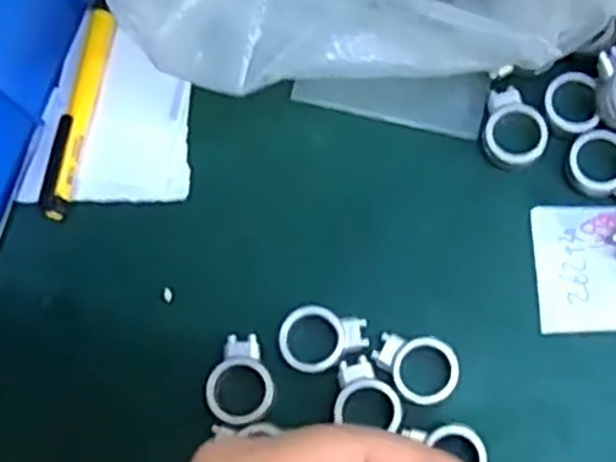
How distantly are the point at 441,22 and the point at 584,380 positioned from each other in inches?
5.83

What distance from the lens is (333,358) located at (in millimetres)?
299

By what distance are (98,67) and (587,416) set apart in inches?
9.68

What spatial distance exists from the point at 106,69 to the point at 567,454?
9.67 inches

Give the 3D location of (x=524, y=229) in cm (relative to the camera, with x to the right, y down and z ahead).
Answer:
(9.0, -0.1, 31.2)

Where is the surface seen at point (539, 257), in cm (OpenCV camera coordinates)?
(9.6, 1.1, 30.8)

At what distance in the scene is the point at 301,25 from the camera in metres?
0.274

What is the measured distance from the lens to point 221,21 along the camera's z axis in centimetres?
25.9

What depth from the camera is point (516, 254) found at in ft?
1.016

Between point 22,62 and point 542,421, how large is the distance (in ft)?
0.817

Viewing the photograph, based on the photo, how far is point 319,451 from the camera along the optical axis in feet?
0.682

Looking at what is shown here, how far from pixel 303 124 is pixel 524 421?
0.503ft

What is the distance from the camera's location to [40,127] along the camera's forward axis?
348mm

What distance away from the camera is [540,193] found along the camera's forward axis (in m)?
0.315

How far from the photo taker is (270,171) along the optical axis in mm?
332

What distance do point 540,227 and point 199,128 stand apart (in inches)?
5.86

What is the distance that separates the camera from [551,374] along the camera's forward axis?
0.963ft

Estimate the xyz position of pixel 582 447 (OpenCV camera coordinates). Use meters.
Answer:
(0.107, 0.085, 0.285)
